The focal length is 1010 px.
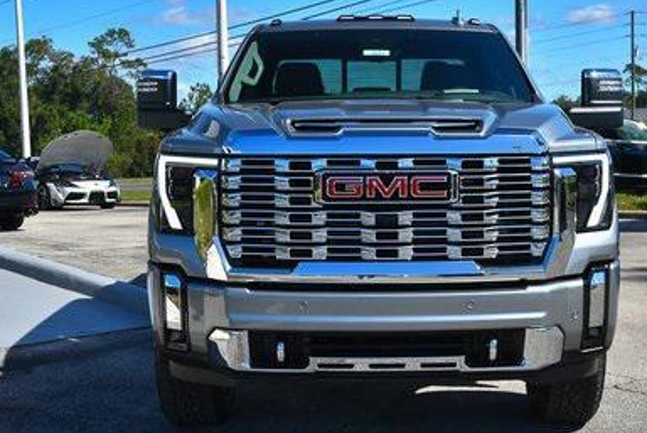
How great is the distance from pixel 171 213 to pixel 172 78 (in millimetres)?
1833

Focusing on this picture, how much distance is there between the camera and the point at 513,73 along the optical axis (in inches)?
220

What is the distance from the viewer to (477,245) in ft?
13.1

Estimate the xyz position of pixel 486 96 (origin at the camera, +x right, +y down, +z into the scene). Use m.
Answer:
(0.86, -0.63, 5.28)

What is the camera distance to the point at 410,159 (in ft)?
13.1

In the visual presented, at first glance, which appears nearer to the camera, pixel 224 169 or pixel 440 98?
pixel 224 169

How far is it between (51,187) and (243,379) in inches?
833

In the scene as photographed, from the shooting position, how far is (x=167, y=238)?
4170 millimetres

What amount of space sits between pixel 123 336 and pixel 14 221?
10.3 metres

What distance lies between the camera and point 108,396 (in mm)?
5381

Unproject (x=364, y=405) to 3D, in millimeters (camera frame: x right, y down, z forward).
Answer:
(213, 968, 5183)

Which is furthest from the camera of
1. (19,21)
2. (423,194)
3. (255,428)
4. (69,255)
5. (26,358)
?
(19,21)

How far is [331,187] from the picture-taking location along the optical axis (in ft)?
13.1

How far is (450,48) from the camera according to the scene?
5764mm

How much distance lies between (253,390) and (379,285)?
175cm

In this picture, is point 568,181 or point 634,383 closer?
point 568,181

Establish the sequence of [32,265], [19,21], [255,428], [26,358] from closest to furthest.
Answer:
[255,428]
[26,358]
[32,265]
[19,21]

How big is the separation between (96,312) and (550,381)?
427 cm

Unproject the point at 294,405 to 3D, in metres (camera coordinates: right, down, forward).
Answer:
(-0.15, 0.96, 5.18)

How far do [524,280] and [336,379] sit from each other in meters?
0.85

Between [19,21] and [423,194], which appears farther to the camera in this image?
[19,21]

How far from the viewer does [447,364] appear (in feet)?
13.0

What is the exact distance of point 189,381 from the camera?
4.28 m
